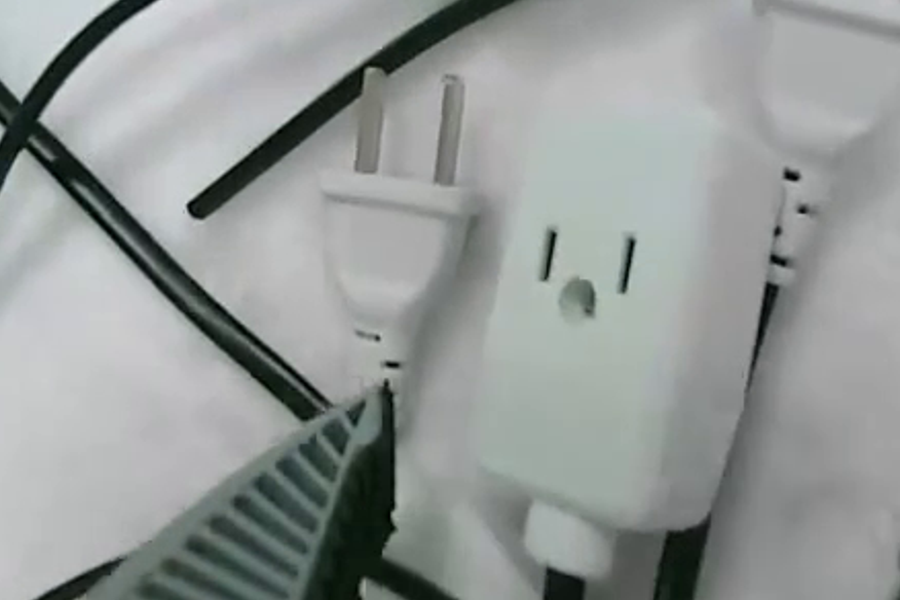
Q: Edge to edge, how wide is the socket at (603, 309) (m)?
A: 0.032 meters
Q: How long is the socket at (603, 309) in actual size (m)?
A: 0.058 meters
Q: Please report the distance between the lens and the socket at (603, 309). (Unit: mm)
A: 111 millimeters
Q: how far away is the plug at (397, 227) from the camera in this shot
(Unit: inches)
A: 5.3 inches
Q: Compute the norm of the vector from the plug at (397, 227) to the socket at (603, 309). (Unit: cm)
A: 3.6 centimeters
